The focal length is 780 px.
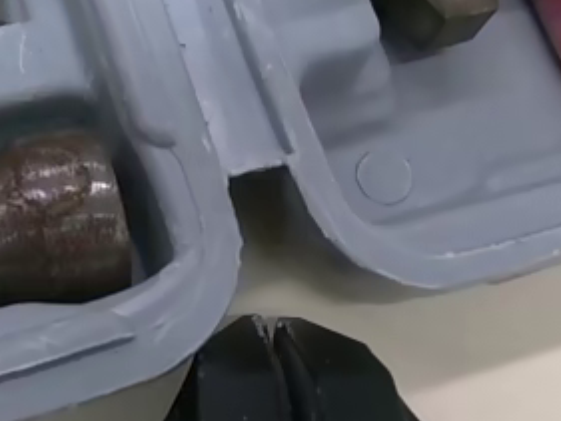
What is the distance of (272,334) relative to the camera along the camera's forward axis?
9.6cm

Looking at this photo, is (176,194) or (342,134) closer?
(176,194)

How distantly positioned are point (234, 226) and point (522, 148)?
51 mm

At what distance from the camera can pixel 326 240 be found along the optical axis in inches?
3.49

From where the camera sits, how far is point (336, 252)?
89 mm

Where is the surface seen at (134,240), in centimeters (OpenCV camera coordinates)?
(-1.7, 0.4, 9.0)

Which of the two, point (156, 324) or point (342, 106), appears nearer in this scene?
point (156, 324)

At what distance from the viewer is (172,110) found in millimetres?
89

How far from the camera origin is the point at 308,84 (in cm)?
10.2

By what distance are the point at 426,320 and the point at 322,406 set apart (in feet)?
0.11

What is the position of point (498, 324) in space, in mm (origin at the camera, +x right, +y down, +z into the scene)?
(30, 16, 108)

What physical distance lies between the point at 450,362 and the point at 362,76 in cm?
4.0

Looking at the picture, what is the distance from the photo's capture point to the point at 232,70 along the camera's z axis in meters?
0.10

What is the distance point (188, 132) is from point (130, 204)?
11 millimetres

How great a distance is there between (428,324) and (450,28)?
0.04 meters

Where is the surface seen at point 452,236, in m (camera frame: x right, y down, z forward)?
(0.020, 0.003, 0.095)

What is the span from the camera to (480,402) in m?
0.10

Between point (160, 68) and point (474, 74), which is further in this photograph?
point (474, 74)

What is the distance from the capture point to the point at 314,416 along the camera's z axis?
7.6 cm

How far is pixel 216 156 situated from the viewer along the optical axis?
0.290 ft
